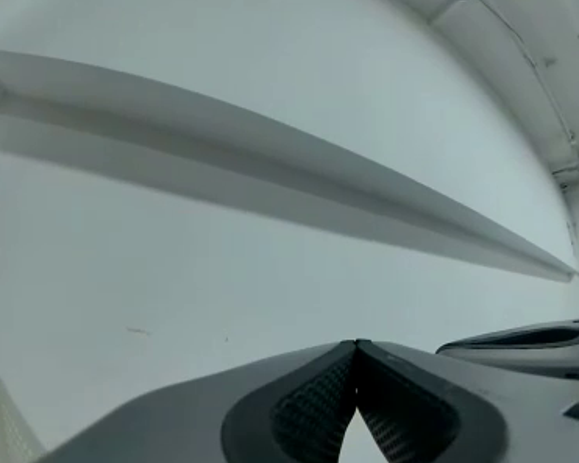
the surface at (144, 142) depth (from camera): 50 cm
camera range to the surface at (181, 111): 45 cm
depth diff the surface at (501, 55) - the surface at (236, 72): 68 cm
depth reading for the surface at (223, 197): 53 cm
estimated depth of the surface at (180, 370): 42 cm
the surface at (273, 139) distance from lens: 51 cm
